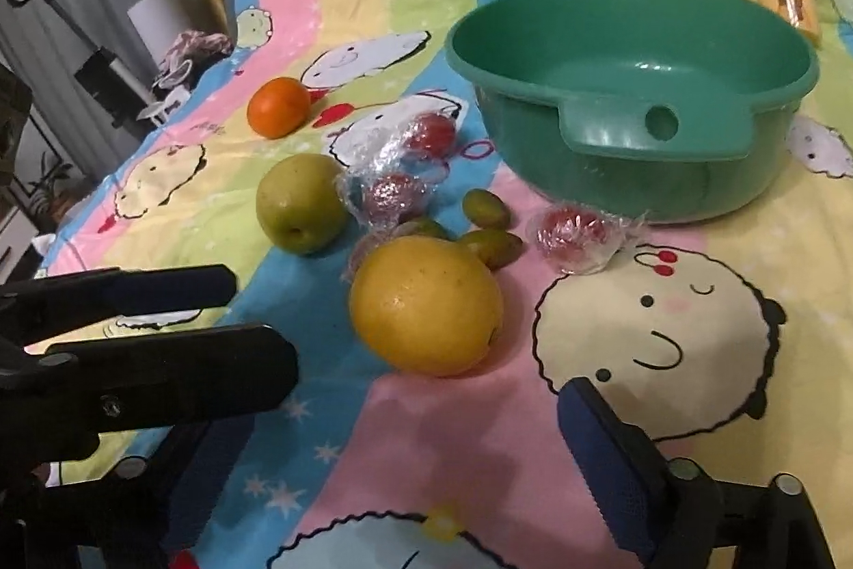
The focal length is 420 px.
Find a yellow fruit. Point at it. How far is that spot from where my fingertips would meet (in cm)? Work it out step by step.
Where the fingertips would meet: at (409, 381), depth ≈ 12.9 cm
Yellow fruit: at (426, 305), depth ≈ 14.1 cm
Ahead = object depth - fingertip depth = 14.1 - 12.9 = 1.2 cm
Right of the fingertips ≈ 0.6 cm
Down from the fingertips ≈ -2.3 cm
Distance = √(ahead² + right² + down²) = √(1.2² + 0.6² + (-2.3)²) = 2.7 cm
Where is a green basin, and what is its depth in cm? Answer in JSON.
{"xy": [702, 83], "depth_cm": 21.9}
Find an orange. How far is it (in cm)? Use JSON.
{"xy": [277, 111], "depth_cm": 36.2}
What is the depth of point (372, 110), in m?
0.354
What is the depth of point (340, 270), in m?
0.227
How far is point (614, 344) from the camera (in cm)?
14.7
